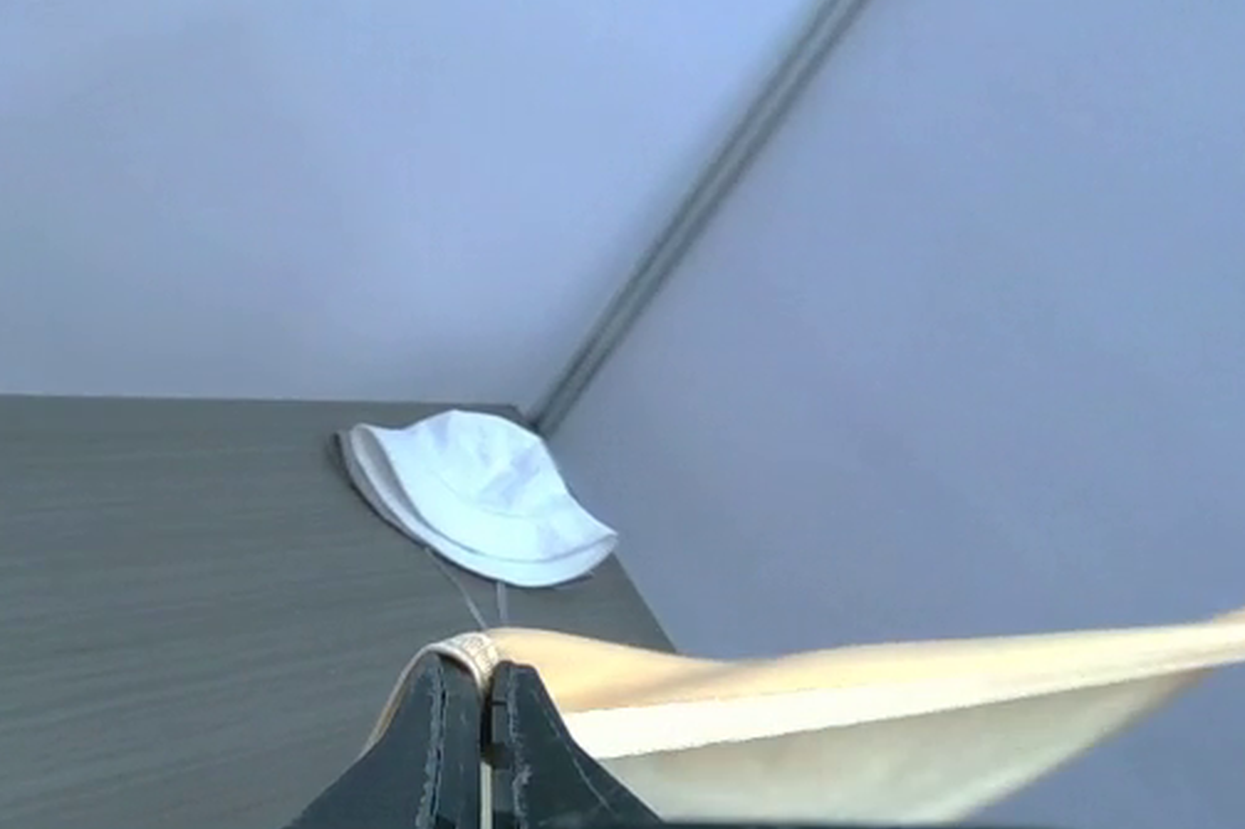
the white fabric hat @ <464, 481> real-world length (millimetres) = 280
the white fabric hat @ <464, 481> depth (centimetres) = 103.4
